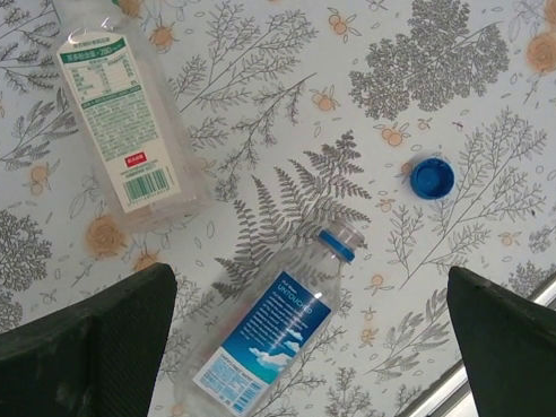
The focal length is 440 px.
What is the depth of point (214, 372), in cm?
27.7
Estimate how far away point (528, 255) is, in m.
0.346
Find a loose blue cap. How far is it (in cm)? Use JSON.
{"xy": [432, 176], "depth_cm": 34.1}
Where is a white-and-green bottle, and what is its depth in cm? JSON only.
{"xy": [118, 115], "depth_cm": 27.1}
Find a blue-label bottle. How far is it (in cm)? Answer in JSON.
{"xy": [270, 336], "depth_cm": 27.7}
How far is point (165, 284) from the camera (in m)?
0.141
